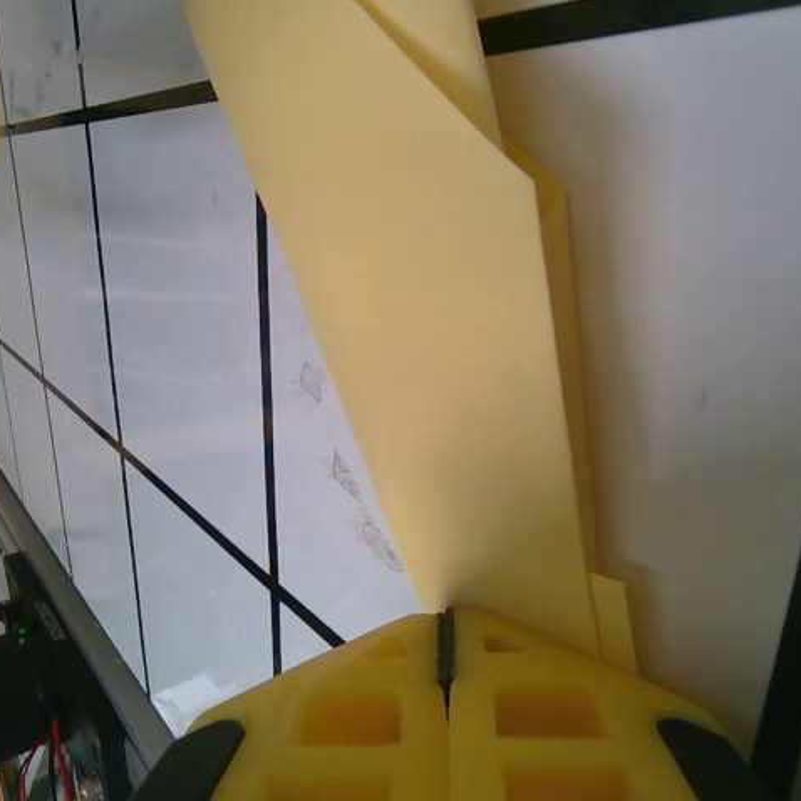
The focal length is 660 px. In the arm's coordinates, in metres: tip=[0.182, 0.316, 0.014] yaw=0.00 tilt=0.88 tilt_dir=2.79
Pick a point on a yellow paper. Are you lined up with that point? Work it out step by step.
Yellow paper: pixel (409, 227)
Spot straight below the gripper: (473, 637)
Gap right in the image ~ -0.003 m
Gap up in the image ~ 0.057 m
Image right, in the arm's axes = (cos(yaw), sin(yaw)) = (cos(0.00), sin(0.00)) = (1.000, 0.000)
Image up, in the arm's axes = (-sin(yaw), cos(yaw)) = (0.000, 1.000)
Move = gap right * image right + gap up * image up = -0.003 * (1.000, 0.000) + 0.057 * (0.000, 1.000) = (-0.003, 0.057) m
Goal = tip + move = (0.182, 0.316) + (-0.003, 0.057) = (0.179, 0.373) m
Length of the move = sqrt((-0.003)**2 + 0.057**2) = 0.057 m
Lined up (within 0.02 m)? 0.057 >= 0.02, so no
